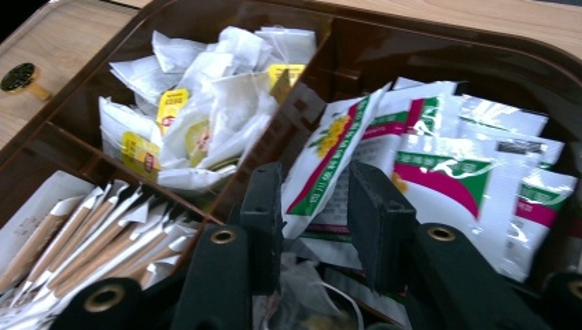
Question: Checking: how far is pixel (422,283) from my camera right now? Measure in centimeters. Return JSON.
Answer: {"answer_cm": 6.4}

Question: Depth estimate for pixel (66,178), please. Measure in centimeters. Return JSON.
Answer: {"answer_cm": 17.2}

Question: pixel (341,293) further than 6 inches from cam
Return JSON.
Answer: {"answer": false}

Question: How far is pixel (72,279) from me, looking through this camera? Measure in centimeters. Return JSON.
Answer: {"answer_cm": 14.3}

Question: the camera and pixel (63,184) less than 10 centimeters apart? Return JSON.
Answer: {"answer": false}

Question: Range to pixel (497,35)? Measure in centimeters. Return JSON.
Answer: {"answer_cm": 12.8}

